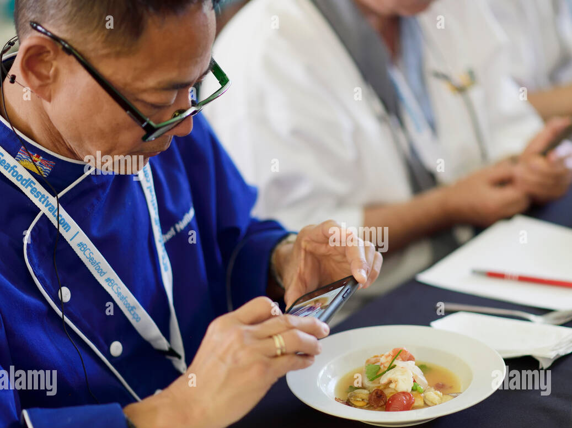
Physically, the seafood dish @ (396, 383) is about 13 cm in length.
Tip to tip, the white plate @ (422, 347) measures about 24 cm.
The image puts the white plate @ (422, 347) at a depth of 136 cm.
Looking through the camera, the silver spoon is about 145 cm away.
